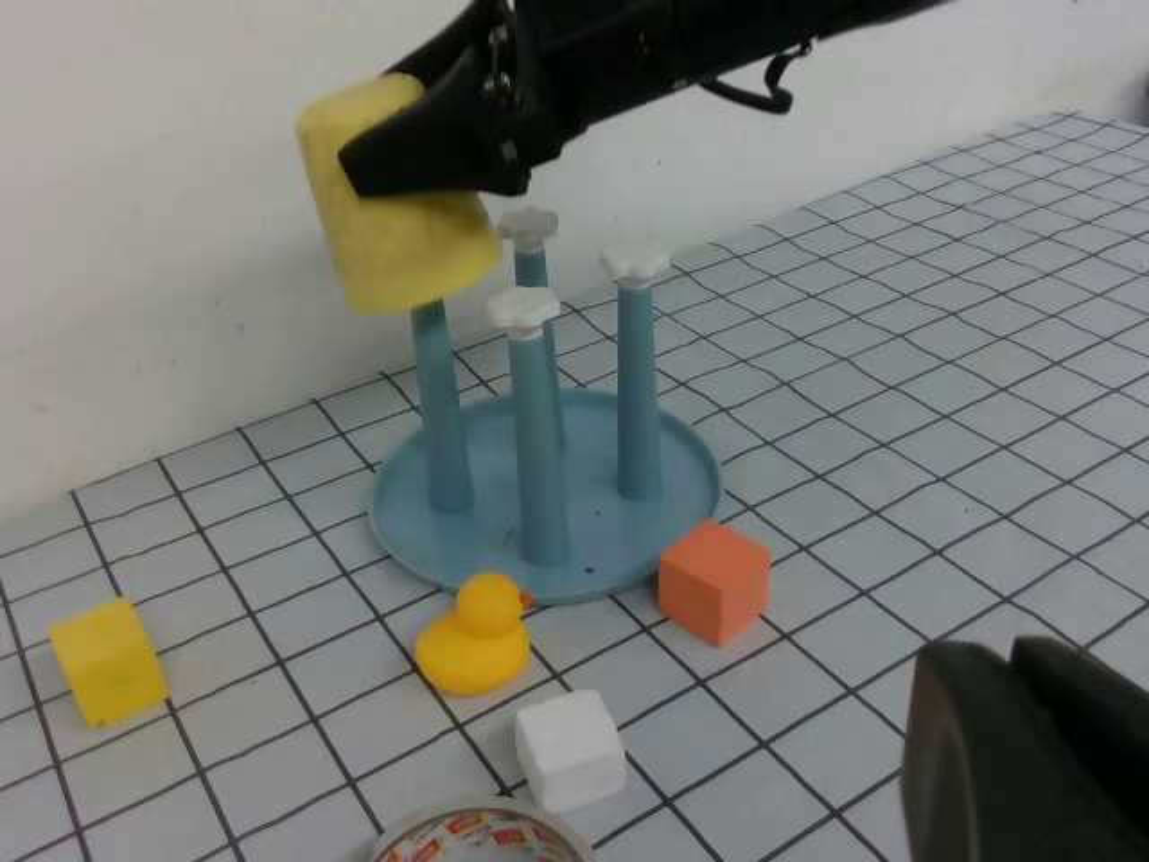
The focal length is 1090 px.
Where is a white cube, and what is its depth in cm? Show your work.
Position in the image: (568, 744)
Endpoints: (552, 700), (588, 801)
Apparent size = √((588 - 552)² + (801 - 700)²) = 107 px
Actual size ≈ 4.0 cm
Distance = focal length · actual size / apparent size = 1090 · 4.0 / 107 = 40.7 cm
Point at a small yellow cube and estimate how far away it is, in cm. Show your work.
Position in the image: (105, 650)
Endpoints: (88, 613), (132, 715)
Apparent size = √((132 - 88)² + (715 - 613)²) = 111 px
Actual size ≈ 4.8 cm
Distance = focal length · actual size / apparent size = 1090 · 4.8 / 111 = 47.1 cm
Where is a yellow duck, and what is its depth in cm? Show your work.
Position in the image: (473, 650)
Endpoints: (439, 688), (524, 592)
Apparent size = √((524 - 439)² + (688 - 592)²) = 128 px
Actual size ≈ 5.4 cm
Distance = focal length · actual size / apparent size = 1090 · 5.4 / 128 = 46.0 cm
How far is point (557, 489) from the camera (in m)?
0.522
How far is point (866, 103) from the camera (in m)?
0.937
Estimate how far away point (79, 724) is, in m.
0.471
